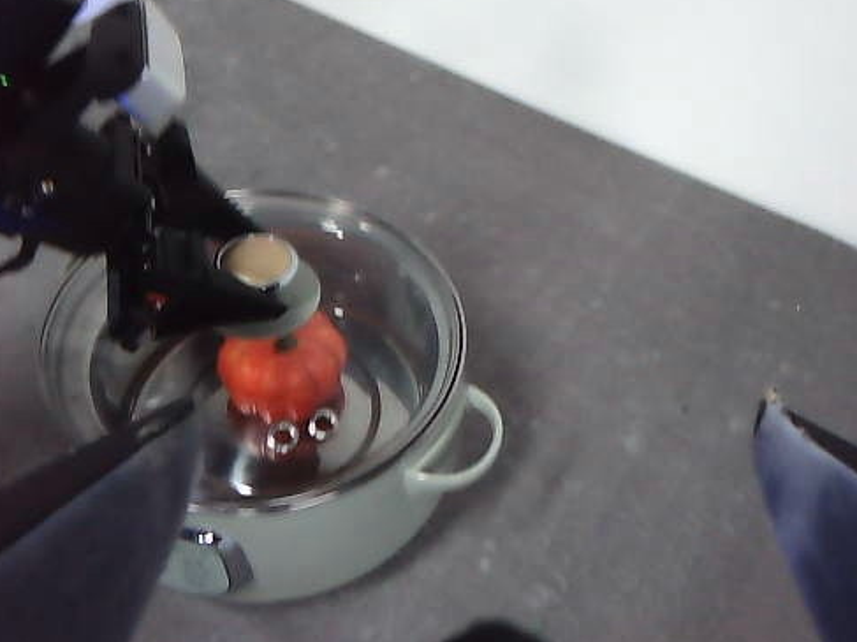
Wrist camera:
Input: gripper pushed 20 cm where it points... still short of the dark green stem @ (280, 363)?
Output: Yes.
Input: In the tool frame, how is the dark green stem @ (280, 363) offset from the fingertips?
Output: In the tool frame, the offset from the fingertips to the dark green stem @ (280, 363) is 127 mm left, 169 mm down and 335 mm forward.
